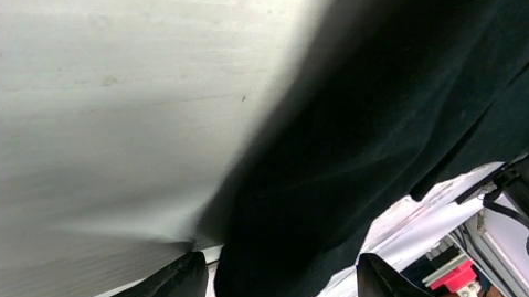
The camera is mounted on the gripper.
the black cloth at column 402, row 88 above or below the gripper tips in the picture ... above
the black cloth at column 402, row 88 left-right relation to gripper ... right
